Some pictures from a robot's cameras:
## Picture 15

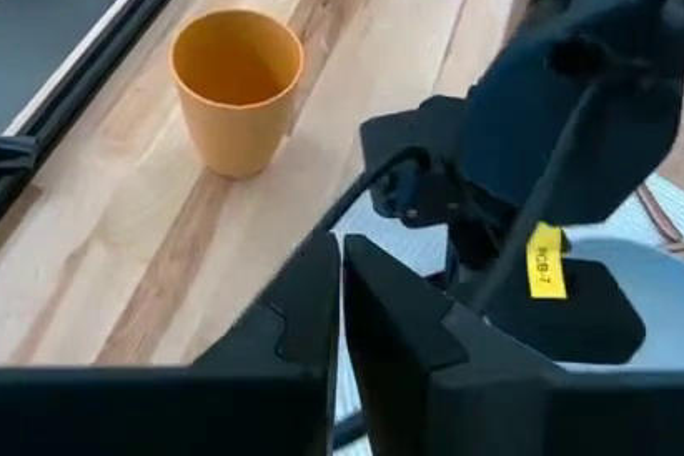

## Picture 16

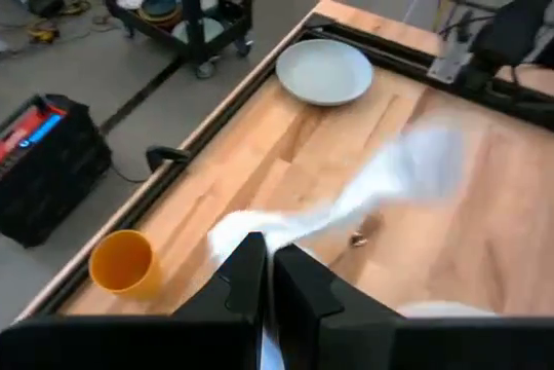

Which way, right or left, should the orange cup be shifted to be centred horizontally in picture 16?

right

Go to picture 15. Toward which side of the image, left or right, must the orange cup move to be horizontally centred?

right

